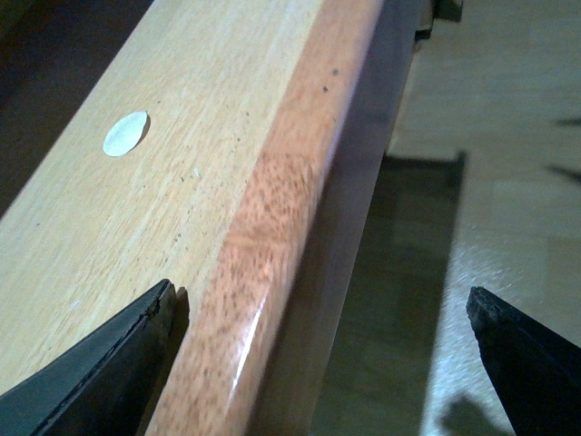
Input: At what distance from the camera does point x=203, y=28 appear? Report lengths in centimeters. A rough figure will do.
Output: Somewhere near 18 cm.
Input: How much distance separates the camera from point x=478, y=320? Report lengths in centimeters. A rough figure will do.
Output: Looks like 10 cm.
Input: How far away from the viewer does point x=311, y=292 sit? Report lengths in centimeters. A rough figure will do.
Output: About 9 cm.
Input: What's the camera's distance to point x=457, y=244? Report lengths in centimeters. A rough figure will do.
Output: Point x=457, y=244 sits about 76 cm away.
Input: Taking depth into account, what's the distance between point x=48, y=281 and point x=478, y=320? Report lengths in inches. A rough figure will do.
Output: Somewhere around 5 in.
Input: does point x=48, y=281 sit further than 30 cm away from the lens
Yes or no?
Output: no
